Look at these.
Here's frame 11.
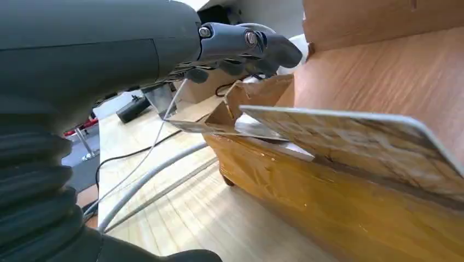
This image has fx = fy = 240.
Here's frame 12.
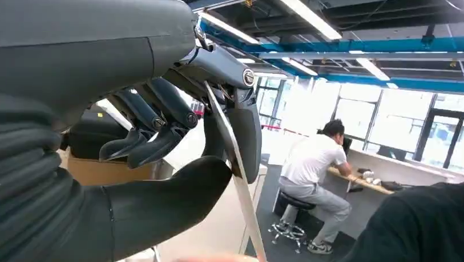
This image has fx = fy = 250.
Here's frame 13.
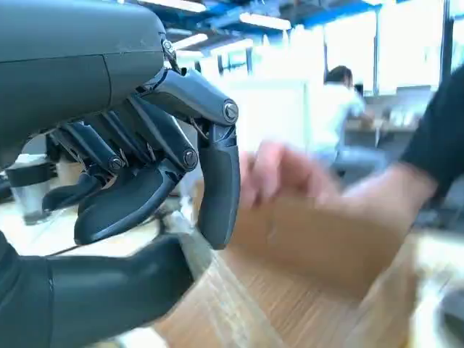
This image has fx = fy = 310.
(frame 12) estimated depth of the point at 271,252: 1.954 m
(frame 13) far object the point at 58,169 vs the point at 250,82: The point at 58,169
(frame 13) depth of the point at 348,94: 2.214 m
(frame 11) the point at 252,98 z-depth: 0.231 m
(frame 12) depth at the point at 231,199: 0.473 m
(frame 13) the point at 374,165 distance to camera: 2.256 m
